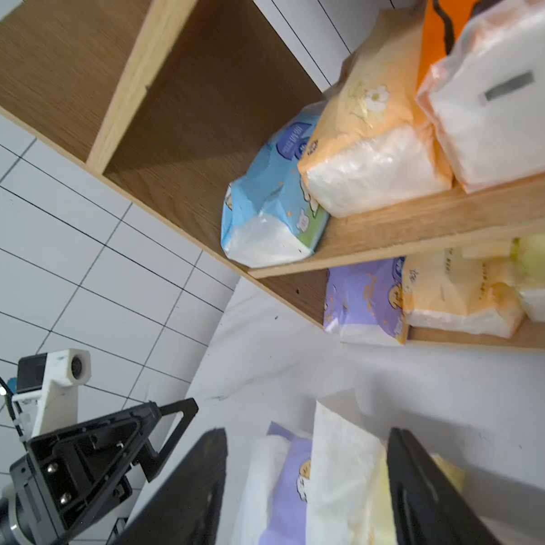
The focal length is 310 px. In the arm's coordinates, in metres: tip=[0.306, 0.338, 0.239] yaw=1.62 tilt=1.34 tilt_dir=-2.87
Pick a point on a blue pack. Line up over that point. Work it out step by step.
Blue pack: at (274, 220)
Spot straight below the gripper: (525, 534)
Offset right in the picture ~ -0.038 m
Offset up in the picture ~ 0.148 m
Picture right, in the arm's axes = (cos(yaw), sin(yaw)) = (cos(1.62), sin(1.62)) = (-0.049, 0.999)
Picture up, in the arm's axes = (-sin(yaw), cos(yaw)) = (-0.999, -0.049)
Move = offset right * picture right + offset up * picture up = -0.038 * (-0.049, 0.999) + 0.148 * (-0.999, -0.049) = (-0.146, -0.045) m
Target = tip + move = (0.306, 0.338) + (-0.146, -0.045) = (0.160, 0.293) m
Distance to move = sqrt((-0.146)**2 + (-0.045)**2) = 0.153 m
Lined up to begin with (within 0.02 m)? 0.153 >= 0.02, so no
